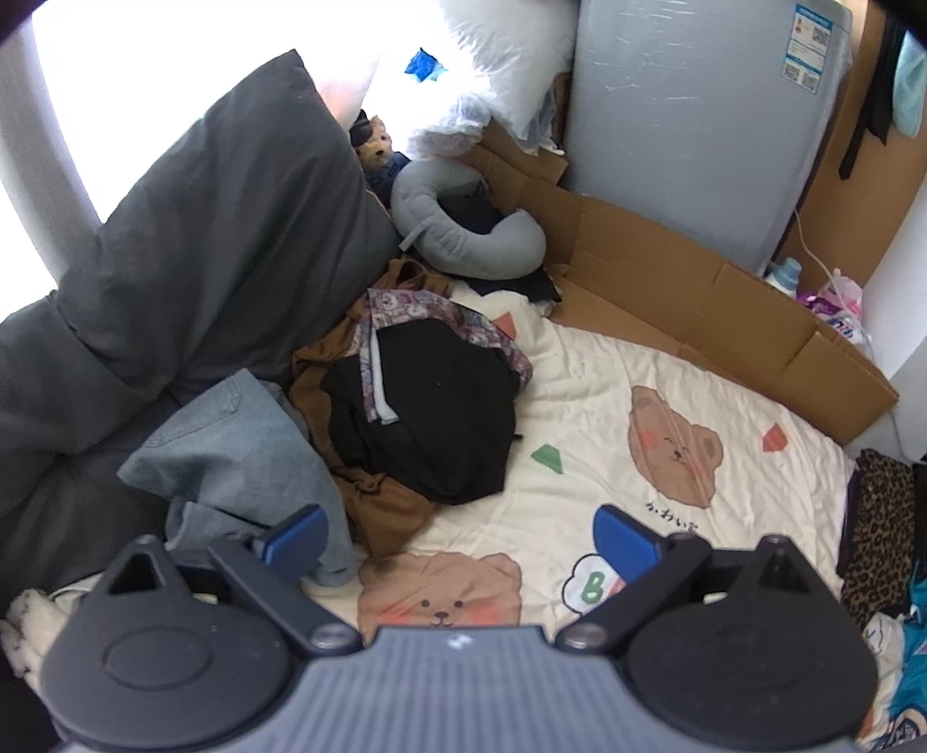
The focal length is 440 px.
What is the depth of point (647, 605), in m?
0.069
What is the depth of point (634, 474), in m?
0.618
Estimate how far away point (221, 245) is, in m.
0.473
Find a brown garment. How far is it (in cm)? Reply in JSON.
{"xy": [384, 511], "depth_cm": 54.9}
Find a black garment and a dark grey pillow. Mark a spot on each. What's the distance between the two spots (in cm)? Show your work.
Black garment: pixel (452, 390), depth ≈ 57.2 cm
Dark grey pillow: pixel (246, 241), depth ≈ 49.0 cm
Gap across the image ≈ 33.4 cm
Depth gap = 57.2 - 49.0 = 8.2 cm
Total distance = √(gap across the image² + depth gap²) = √(33.4² + 8.2²) = 34.4 cm
